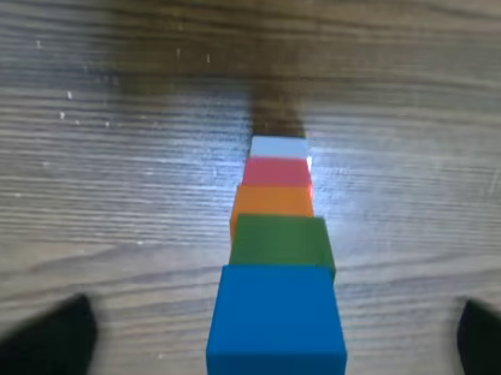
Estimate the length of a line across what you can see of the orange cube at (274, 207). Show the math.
Real size ≈ 2.6 cm
Edge pixels: (232, 212), (312, 204)
Apparent size = √((312 - 232)² + (212 - 204)²) = 80 px
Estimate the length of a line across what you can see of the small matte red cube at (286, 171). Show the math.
Real size ≈ 2.5 cm
Edge pixels: (245, 171), (310, 171)
Apparent size = 310 - 245 = 65 px
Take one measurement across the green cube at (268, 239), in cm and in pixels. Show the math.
Real size ≈ 2.6 cm
Edge pixels: (234, 236), (330, 247)
Apparent size = √((330 - 234)² + (247 - 236)²) = 97 px
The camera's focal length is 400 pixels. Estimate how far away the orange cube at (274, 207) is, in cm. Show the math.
Depth = focal length · real size / apparent size = 400 · 2.6 / 80 = 13.0 cm
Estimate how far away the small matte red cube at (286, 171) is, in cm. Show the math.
Depth = focal length · real size / apparent size = 400 · 2.5 / 65 = 15.4 cm
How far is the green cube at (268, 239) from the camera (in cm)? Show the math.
Depth = focal length · real size / apparent size = 400 · 2.6 / 97 = 10.7 cm
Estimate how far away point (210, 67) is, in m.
0.174
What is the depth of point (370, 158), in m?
0.193
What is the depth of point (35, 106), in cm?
18.1
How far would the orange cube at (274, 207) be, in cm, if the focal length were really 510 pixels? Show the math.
Depth = focal length · real size / apparent size = 510 · 2.6 / 80 = 16.6 cm
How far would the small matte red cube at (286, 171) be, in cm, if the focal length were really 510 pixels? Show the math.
Depth = focal length · real size / apparent size = 510 · 2.5 / 65 = 19.6 cm
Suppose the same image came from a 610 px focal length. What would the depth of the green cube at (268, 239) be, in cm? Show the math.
Depth = focal length · real size / apparent size = 610 · 2.6 / 97 = 16.4 cm
